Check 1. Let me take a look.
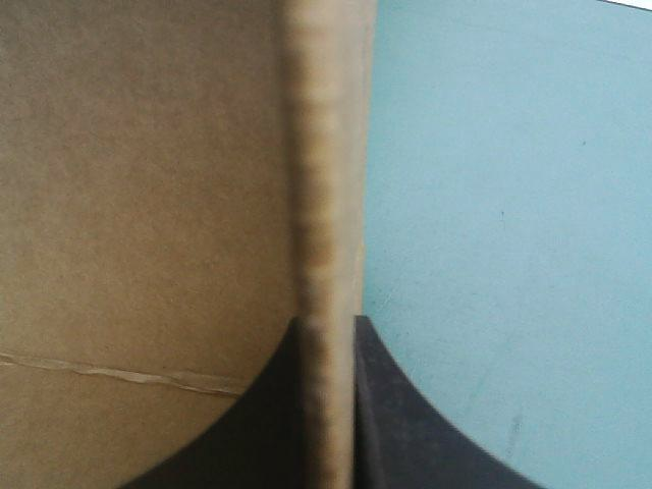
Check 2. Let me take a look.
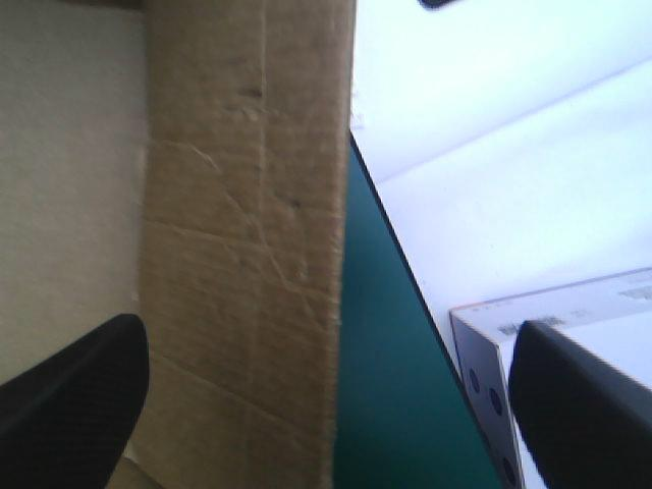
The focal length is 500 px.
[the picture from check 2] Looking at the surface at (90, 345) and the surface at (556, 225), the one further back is the surface at (556, 225).
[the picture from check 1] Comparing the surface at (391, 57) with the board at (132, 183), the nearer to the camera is the board at (132, 183).
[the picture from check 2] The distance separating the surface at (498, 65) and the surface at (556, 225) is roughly 89 millimeters.
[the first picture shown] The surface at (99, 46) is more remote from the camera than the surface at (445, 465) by 111 millimeters.
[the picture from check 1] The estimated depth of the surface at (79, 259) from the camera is 197 millimeters.
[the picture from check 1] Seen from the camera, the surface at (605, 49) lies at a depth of 426 millimeters.
